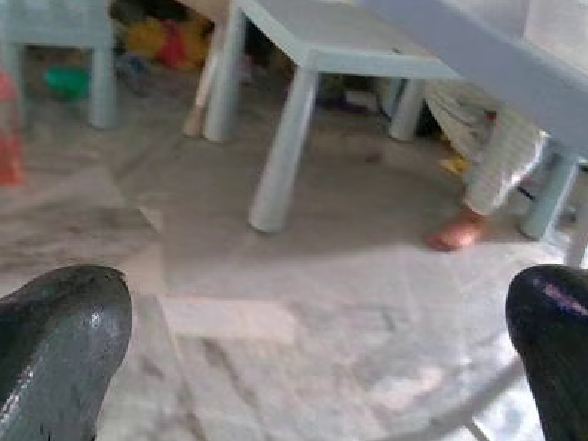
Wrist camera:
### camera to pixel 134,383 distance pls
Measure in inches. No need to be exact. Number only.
40

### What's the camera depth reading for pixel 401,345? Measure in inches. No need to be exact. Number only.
49

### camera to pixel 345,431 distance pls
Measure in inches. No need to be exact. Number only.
41

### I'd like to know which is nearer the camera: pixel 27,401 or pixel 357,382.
pixel 27,401

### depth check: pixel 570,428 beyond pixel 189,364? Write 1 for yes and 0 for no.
0

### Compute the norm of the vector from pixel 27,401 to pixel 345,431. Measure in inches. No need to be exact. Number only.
41

